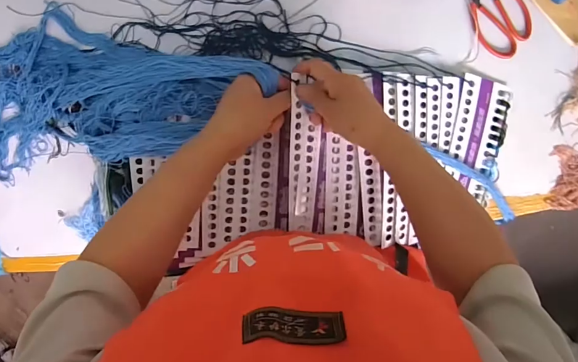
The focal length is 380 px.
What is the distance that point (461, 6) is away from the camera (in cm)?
45.8

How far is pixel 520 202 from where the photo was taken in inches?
22.77

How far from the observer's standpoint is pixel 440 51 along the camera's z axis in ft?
1.610

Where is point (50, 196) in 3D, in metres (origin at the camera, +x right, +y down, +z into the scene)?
(-0.459, 0.028, 0.631)

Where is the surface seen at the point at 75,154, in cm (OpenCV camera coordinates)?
(-37.0, -4.8, 58.8)

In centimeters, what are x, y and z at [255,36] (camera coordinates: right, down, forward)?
(-4.2, -19.7, 49.4)

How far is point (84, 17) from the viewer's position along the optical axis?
48.5 cm

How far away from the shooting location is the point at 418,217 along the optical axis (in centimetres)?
38.2

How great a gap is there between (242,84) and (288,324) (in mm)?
306

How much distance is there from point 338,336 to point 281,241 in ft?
0.309

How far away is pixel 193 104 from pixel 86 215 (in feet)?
1.080

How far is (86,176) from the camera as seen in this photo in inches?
23.75

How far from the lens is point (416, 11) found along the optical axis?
0.471 m

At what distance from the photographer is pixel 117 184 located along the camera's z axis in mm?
553

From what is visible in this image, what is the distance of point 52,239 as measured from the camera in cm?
67.8
